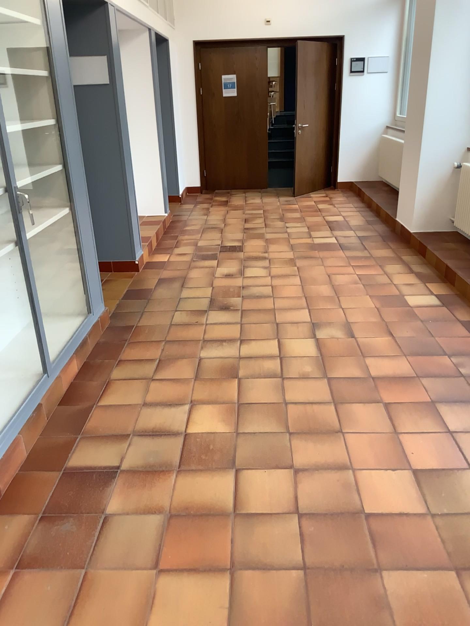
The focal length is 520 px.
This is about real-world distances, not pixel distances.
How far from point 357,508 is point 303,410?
0.69 metres

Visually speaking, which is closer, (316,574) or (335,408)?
(316,574)

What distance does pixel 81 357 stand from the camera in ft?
10.5

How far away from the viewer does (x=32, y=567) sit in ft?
5.88

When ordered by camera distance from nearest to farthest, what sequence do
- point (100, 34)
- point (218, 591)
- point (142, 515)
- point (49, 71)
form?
point (218, 591)
point (142, 515)
point (49, 71)
point (100, 34)

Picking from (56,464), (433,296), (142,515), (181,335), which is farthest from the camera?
(433,296)

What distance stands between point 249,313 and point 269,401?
1.18 m

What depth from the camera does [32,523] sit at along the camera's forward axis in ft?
6.48

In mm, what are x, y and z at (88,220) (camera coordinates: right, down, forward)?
(-951, -562, 3387)

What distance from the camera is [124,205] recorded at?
4.61 m

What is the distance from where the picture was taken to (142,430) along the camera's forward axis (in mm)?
2508

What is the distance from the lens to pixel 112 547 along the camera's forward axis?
185 cm

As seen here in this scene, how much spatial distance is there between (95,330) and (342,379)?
5.52ft

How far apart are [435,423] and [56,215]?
7.95 feet

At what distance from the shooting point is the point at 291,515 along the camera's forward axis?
6.44 feet

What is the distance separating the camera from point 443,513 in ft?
6.41

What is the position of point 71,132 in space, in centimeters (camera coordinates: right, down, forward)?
(-98, -105, 312)

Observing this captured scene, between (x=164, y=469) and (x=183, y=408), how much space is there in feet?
1.55

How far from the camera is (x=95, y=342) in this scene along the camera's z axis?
3406 mm

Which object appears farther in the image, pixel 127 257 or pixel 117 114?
pixel 127 257

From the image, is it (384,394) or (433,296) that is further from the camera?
(433,296)

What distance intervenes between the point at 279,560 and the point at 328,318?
2.12 meters

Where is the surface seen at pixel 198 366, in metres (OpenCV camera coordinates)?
(-0.21, 0.36, 3.08)
